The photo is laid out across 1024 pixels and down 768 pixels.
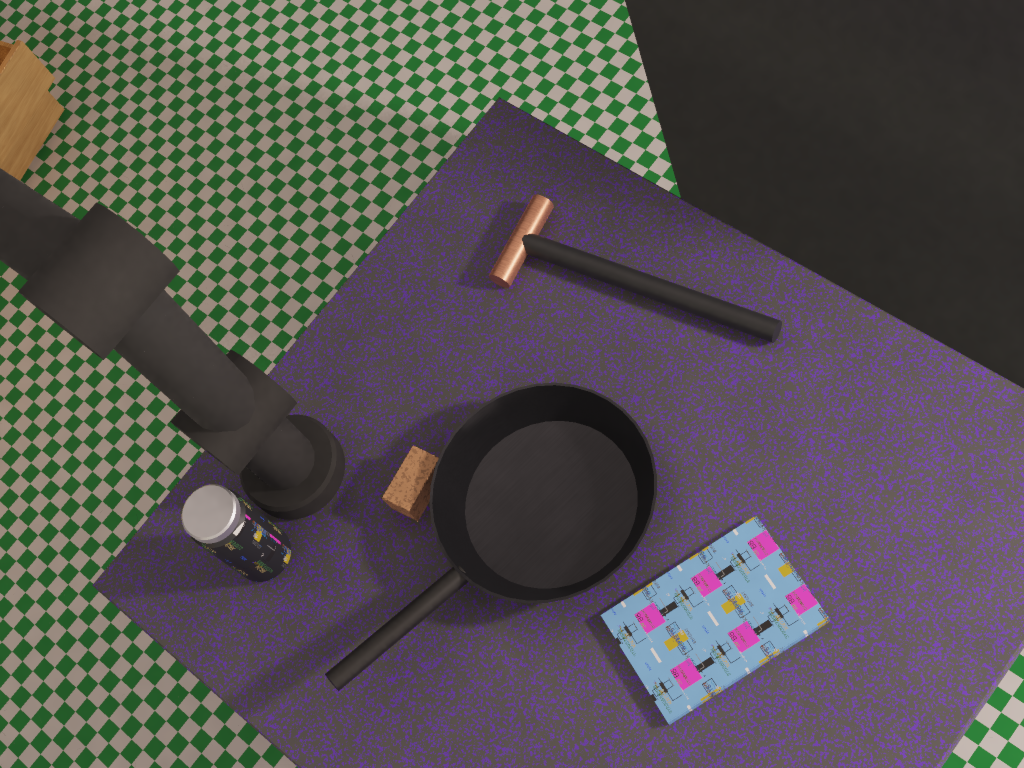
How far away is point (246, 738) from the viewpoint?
7.358 feet

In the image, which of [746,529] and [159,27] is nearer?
[746,529]

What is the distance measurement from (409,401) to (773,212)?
0.769 metres

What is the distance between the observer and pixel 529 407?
1.601 meters

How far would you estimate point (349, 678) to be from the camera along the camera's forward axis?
148.3 centimetres

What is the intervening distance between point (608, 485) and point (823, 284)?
0.317m

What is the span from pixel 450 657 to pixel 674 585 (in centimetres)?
24.2

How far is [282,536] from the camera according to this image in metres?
1.606

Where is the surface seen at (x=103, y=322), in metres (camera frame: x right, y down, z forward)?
(-0.321, -0.048, 1.175)

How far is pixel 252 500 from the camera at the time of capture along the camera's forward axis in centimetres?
162.9

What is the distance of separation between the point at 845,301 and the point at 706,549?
0.310 m

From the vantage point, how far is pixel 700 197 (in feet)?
7.633

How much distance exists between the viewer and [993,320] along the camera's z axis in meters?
2.003

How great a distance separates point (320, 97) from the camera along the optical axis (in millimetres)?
2700

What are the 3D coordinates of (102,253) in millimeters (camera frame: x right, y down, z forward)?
(-320, -102, 1170)

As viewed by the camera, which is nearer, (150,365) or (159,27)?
(150,365)

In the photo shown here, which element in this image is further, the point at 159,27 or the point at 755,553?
the point at 159,27
